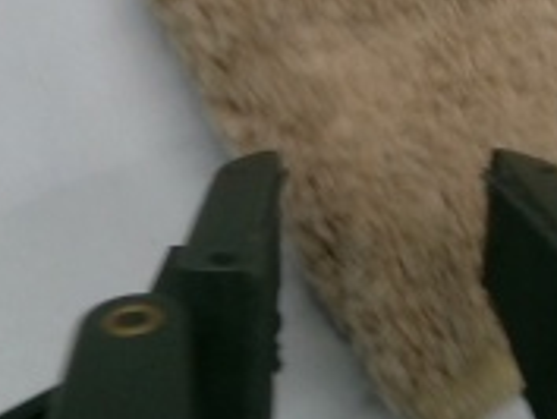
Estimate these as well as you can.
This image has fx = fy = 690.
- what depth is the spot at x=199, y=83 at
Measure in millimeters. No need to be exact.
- 125 mm
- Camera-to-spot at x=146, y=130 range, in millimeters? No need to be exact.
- 139 mm
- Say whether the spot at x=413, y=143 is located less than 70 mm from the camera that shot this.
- no
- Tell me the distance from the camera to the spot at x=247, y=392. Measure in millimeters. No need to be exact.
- 74 mm
